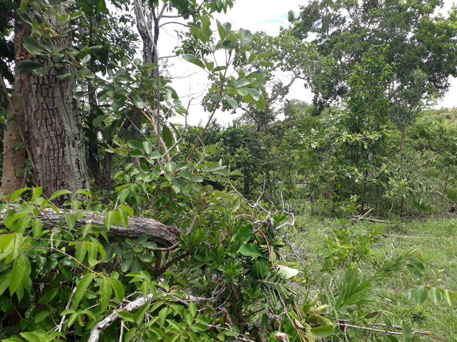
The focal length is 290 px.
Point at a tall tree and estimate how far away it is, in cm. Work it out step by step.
Location: (52, 108)
Endpoints: (38, 6), (63, 201)
Apparent size = √((63 − 38)² + (201 − 6)²) = 197 px
Physical size ≈ 164.5 cm
Distance = focal length × physical size ÷ apparent size = 290 × 164.5 ÷ 197 = 242.2 cm
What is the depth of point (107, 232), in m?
2.000
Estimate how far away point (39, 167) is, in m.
2.384
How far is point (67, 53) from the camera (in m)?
2.268
